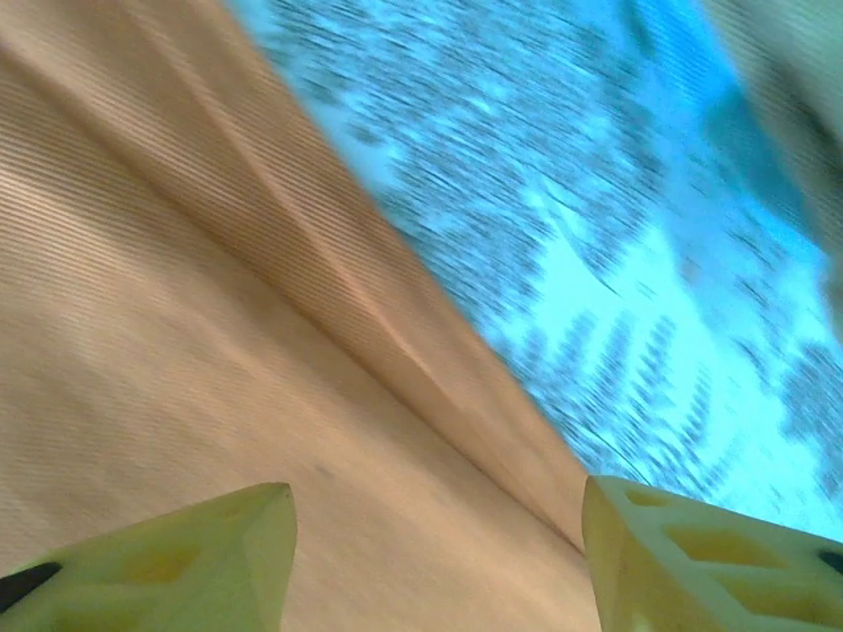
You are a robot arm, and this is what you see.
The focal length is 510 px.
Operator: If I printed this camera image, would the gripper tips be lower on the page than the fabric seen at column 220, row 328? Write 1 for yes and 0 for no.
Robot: 1.
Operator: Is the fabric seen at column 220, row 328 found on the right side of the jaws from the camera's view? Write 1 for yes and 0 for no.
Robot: 0
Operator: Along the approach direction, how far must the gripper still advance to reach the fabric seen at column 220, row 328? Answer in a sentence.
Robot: The gripper's remaining advance to be level with the fabric seen at column 220, row 328 is 0.045 m.
